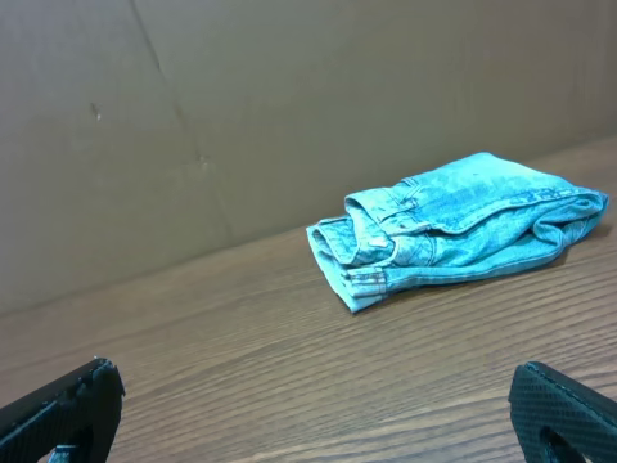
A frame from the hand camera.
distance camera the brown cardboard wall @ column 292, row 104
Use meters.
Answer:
~0.568 meters.
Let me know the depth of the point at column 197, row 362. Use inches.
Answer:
~16.7 inches.
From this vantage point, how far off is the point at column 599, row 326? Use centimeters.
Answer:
~31.5 centimeters.
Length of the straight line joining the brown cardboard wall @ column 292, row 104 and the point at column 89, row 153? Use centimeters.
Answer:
~28.5 centimeters.
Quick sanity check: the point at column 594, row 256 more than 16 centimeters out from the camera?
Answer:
Yes.
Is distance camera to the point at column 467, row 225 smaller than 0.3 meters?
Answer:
No.
